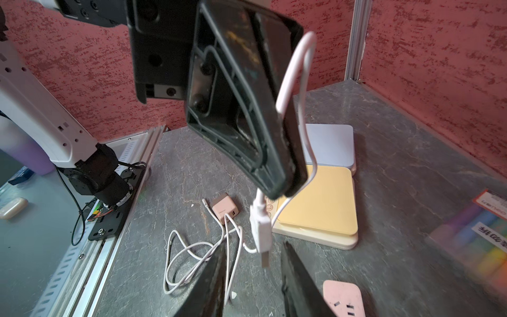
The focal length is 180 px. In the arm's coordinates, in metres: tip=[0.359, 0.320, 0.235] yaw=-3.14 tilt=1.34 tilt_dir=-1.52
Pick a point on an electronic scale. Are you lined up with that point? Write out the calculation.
Electronic scale: pixel (321, 202)
Spot straight below the gripper: below the image
Gap right in the image ≈ 0.089 m
Gap up in the image ≈ 0.145 m
Image right, in the arm's axes = (cos(yaw), sin(yaw)) = (cos(-3.14), sin(-3.14)) = (-1.000, -0.002)
Image up, in the arm's axes = (-sin(yaw), cos(yaw)) = (0.002, -1.000)
Move = gap right * image right + gap up * image up = 0.089 * (-1.000, -0.002) + 0.145 * (0.002, -1.000) = (-0.089, -0.145) m
Goal = tip + move = (0.359, 0.320) + (-0.089, -0.145) = (0.270, 0.175) m
Distance to move = sqrt((-0.089)^2 + (-0.145)^2) = 0.170 m
Lined up (within 0.02 m)? 0.170 >= 0.02, so no
